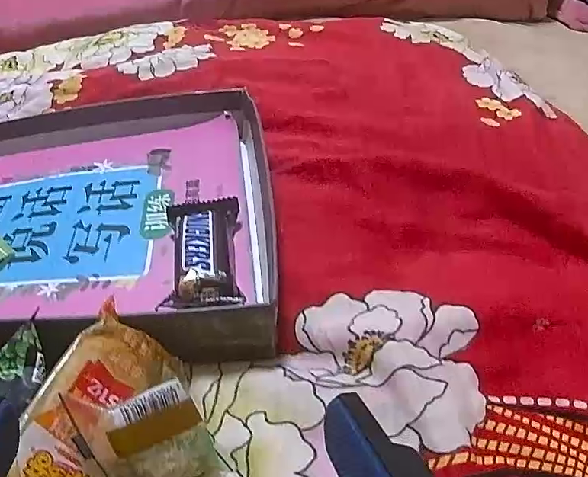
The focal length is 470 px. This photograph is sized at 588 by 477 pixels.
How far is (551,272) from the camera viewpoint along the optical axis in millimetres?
250

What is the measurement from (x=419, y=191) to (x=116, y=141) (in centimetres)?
23.7

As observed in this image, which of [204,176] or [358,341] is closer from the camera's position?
[358,341]

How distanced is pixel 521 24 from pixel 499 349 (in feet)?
3.03

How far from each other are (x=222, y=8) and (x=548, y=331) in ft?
2.10

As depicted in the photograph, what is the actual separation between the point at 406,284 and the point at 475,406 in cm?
7.6

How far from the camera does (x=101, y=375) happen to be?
0.510 ft

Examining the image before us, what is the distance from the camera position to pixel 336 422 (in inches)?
4.29

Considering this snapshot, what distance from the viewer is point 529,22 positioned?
0.89 metres

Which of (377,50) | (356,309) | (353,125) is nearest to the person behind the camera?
(356,309)

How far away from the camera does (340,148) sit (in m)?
0.33

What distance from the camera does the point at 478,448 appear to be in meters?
0.17

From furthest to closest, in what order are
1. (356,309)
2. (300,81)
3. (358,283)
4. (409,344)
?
(300,81) → (358,283) → (356,309) → (409,344)

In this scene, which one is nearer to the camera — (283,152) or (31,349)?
(31,349)

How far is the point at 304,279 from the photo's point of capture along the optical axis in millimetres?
242

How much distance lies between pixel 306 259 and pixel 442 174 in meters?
0.12

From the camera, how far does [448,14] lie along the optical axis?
0.79 metres

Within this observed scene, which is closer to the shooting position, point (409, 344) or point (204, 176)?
point (409, 344)

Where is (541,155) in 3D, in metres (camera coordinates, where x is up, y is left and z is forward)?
(0.065, -0.197, 0.326)

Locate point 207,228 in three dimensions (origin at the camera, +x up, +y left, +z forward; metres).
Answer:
(0.005, 0.046, 0.245)

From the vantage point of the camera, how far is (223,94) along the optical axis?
359 mm

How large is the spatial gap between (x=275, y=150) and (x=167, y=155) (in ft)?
0.27

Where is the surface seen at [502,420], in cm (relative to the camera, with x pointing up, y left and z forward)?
(-7.4, -9.5, 17.9)
